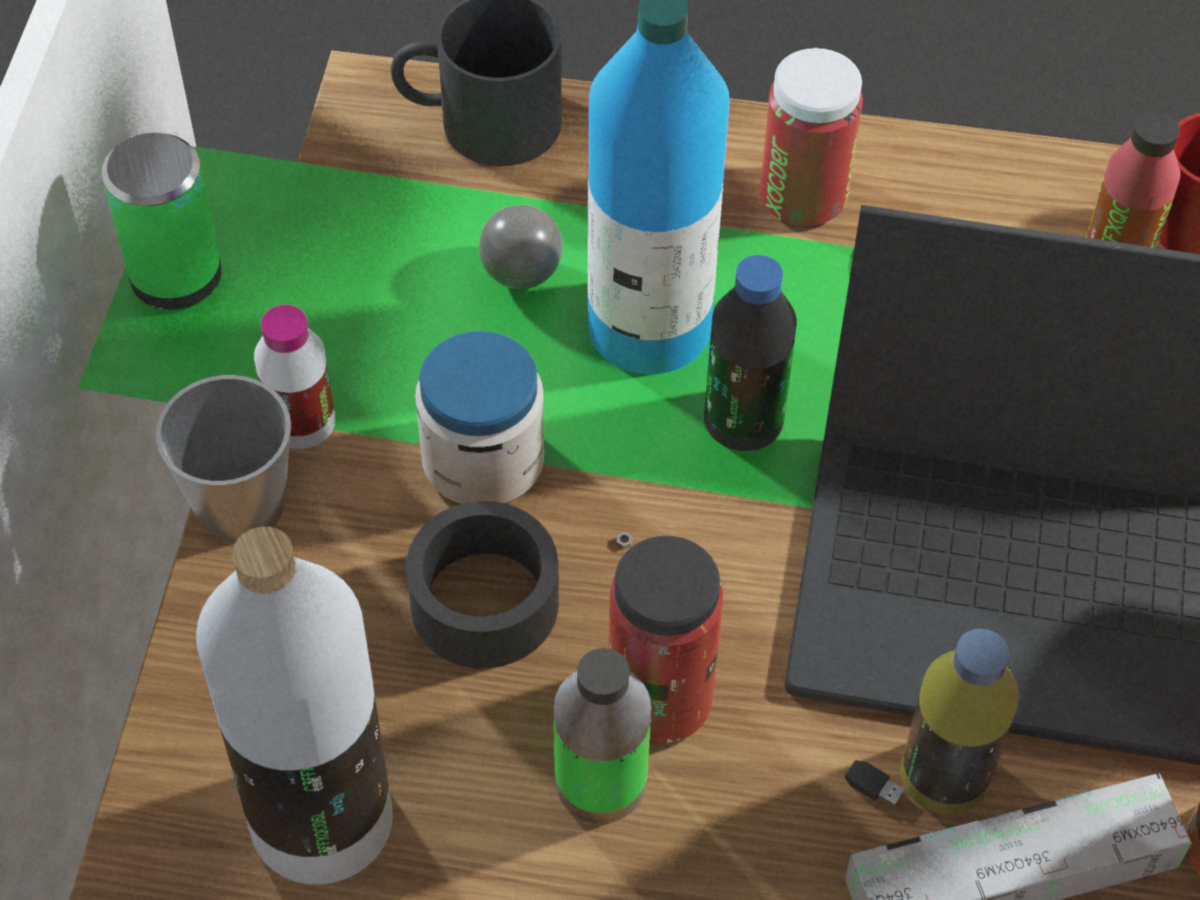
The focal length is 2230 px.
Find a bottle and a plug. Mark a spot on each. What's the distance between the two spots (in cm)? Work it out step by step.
Bottle: pixel (601, 738), depth ≈ 128.9 cm
Plug: pixel (873, 782), depth ≈ 138.2 cm
Difference across the image ≈ 17.3 cm
Depth difference = 138.2 - 128.9 = 9.3 cm
Distance = √(difference across the image² + depth difference²) = √(17.3² + 9.3²) = 19.6 cm
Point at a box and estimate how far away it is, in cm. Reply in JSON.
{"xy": [1033, 850], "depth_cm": 132.5}
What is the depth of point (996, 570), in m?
1.464
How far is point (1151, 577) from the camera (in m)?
1.463
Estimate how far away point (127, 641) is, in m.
1.873
